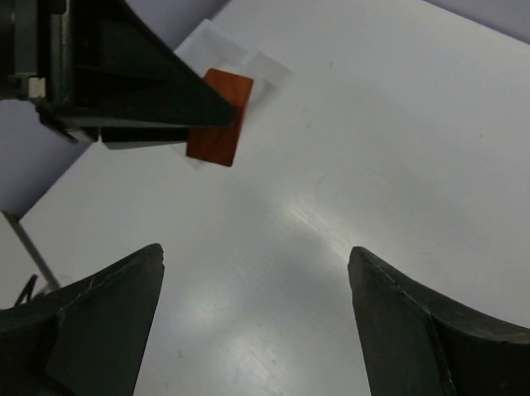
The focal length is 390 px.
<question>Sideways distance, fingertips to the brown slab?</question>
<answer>29 mm left</answer>
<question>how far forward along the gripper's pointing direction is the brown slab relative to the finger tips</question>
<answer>92 mm</answer>
